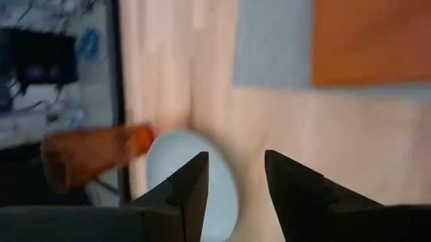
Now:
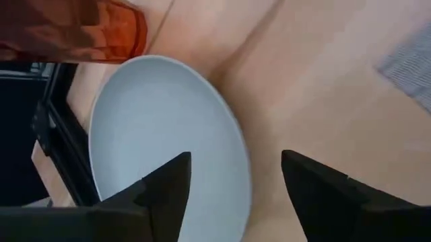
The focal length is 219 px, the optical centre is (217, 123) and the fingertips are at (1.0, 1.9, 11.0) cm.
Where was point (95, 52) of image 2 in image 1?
[134, 152]
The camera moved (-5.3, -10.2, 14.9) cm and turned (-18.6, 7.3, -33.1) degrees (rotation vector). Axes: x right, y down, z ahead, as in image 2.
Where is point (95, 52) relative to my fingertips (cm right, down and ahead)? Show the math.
Same point in image 1: (134, 152)
Lens distortion: small
Corrected for the turn = (134, 152) rotated by (18.6, -7.3, 33.1) degrees = (115, 19)
Disparity in y = 19 − 52 = -33 px
Pixels from centre = 19 − 123 = -104 px
Depth = (focal length × move down − pixels from centre × move ahead) ÷ disparity = (219 × (-10.2) − (-104) × 14.9) ÷ (-33) = (-2233.8 − (-1549.6)) ÷ (-33) = -684.2 ÷ (-33) = 20.7 cm
Right of the camera = (x − centre x) × depth ÷ focal length = (95 − 217) × 20.7 ÷ 219 = -11.5 cm
Down from the camera = (y − centre y) × depth ÷ focal length = (52 − 123) × 20.7 ÷ 219 = -6.7 cm
From the fingertips = (right, down, depth) − fingertips = (-11.5, -6.7, 20.7) − (1.0, 1.9, 11.0) = (-12.5, -8.6, 9.7) cm
Between the fingers? no
